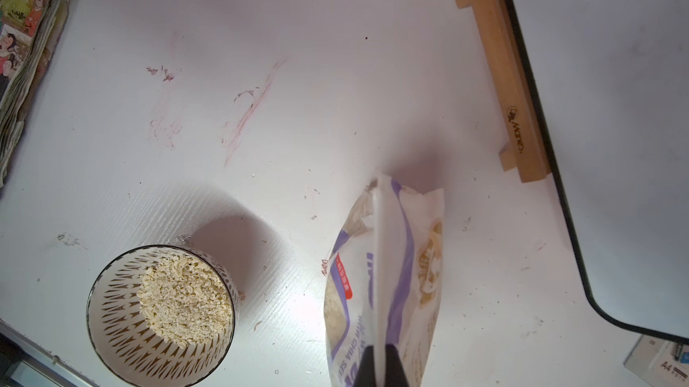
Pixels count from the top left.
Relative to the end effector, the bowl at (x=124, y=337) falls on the left.
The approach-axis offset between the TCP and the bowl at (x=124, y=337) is 10 centimetres.
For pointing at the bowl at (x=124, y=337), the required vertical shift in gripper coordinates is down.
